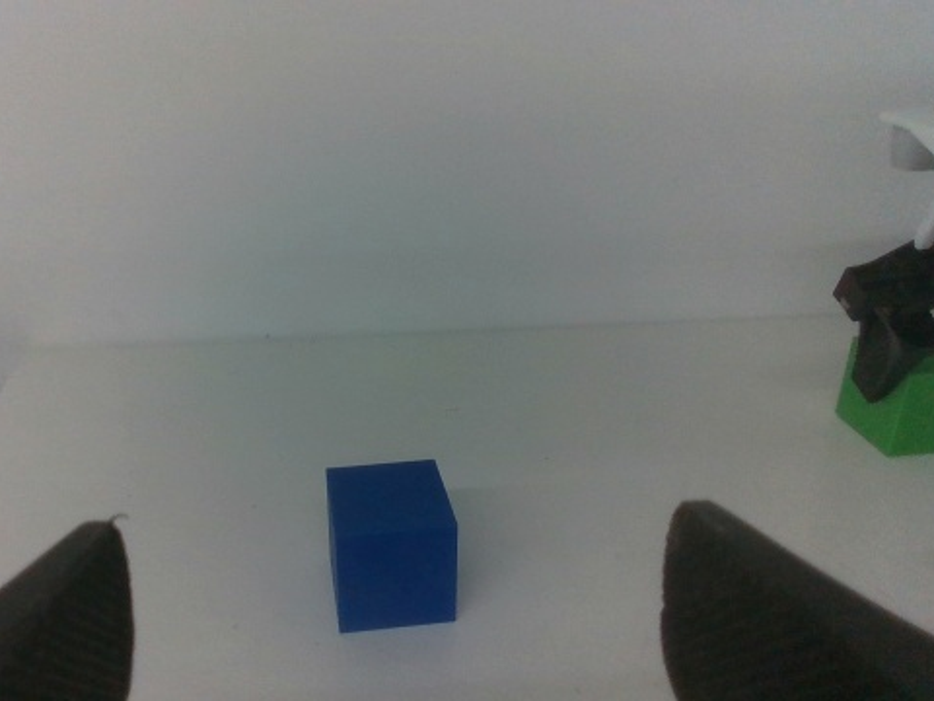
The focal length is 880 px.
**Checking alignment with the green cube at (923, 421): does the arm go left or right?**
right

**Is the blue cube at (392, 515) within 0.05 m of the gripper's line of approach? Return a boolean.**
false

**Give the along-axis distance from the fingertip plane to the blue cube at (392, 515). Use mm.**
209

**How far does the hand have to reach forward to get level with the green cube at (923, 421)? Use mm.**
311

